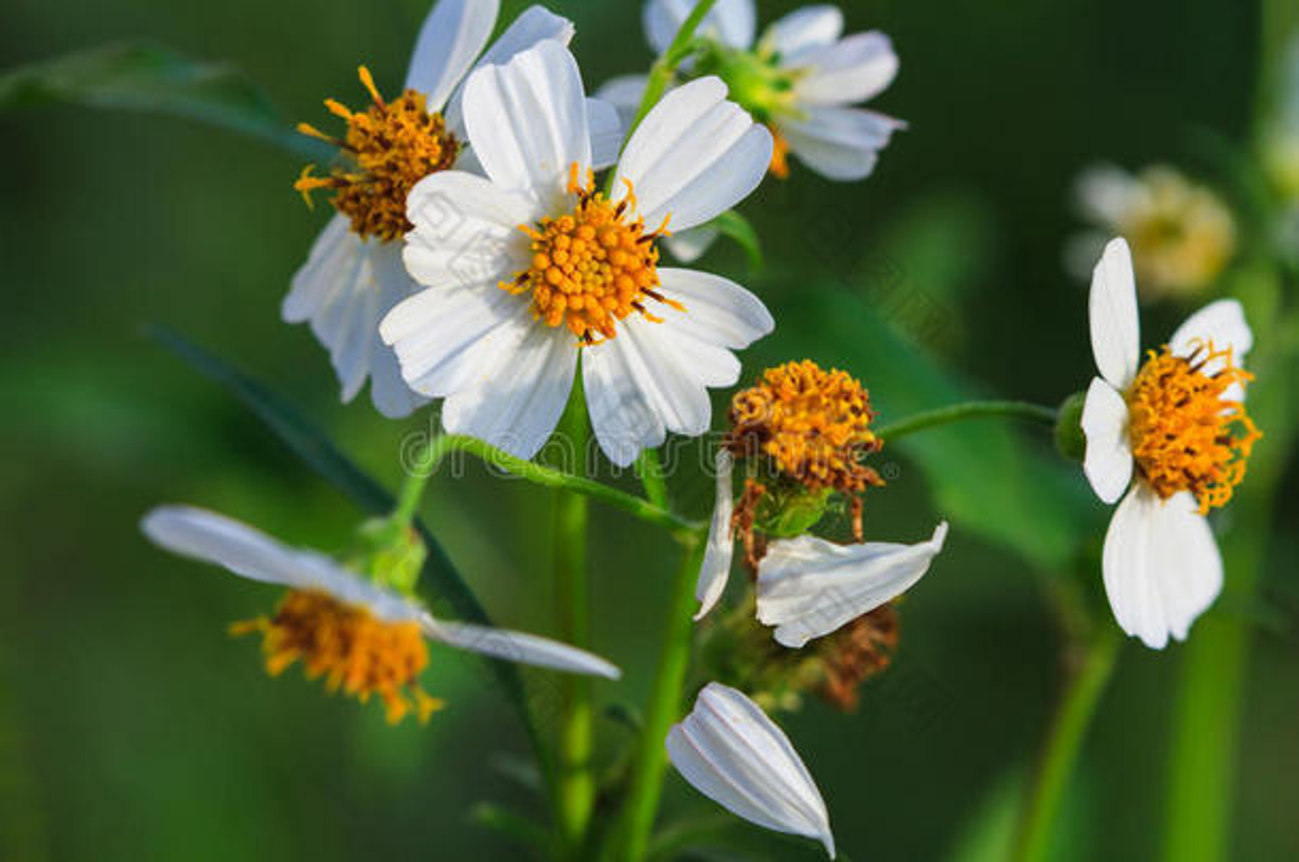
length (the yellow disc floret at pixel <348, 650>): 0.6 inches.
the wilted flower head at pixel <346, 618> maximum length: 1.3 inches.
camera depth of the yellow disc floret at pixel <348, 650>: 5.6 inches.
